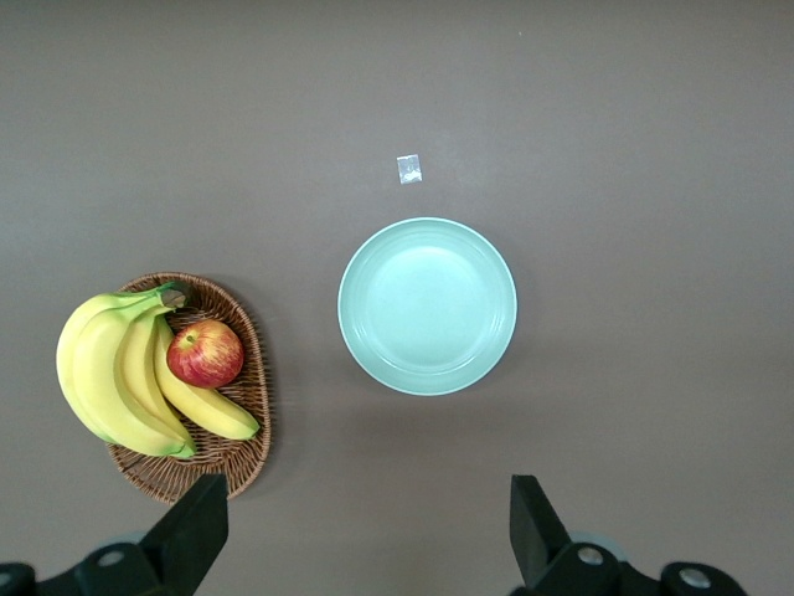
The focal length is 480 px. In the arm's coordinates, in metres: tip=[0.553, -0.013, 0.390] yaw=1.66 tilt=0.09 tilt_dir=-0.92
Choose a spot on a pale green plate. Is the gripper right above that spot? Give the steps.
Pale green plate: pixel (428, 307)
Where the gripper would land: (417, 311)
Offset right in the image: about 0.013 m
Offset up in the image: about 0.005 m
Image right, in the arm's axes = (cos(yaw), sin(yaw)) = (cos(1.66), sin(1.66)) = (-0.089, 0.996)
Image up, in the arm's axes = (-sin(yaw), cos(yaw)) = (-0.996, -0.089)
Move = offset right * image right + offset up * image up = 0.013 * (-0.089, 0.996) + 0.005 * (-0.996, -0.089) = (-0.006, 0.013) m
Target = tip + move = (0.553, -0.013) + (-0.006, 0.013) = (0.547, 0.000) m
Distance to move = sqrt((-0.006)^2 + 0.013^2) = 0.014 m
Lined up (within 0.02 m)? 0.014 < 0.02, so yes
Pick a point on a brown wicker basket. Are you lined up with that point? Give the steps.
Brown wicker basket: pixel (242, 325)
Where the gripper would land: (417, 311)
Offset right in the image: about -0.196 m
Offset up in the image: about -0.012 m
Image right, in the arm's axes = (cos(yaw), sin(yaw)) = (cos(1.66), sin(1.66)) = (-0.089, 0.996)
Image up, in the arm's axes = (-sin(yaw), cos(yaw)) = (-0.996, -0.089)
Move = offset right * image right + offset up * image up = -0.196 * (-0.089, 0.996) + (-0.012) * (-0.996, -0.089) = (0.029, -0.194) m
Target = tip + move = (0.553, -0.013) + (0.029, -0.194) = (0.582, -0.207) m
Distance to move = sqrt(0.029^2 + (-0.194)^2) = 0.196 m
Lined up (within 0.02 m)? 0.196 >= 0.02, so no
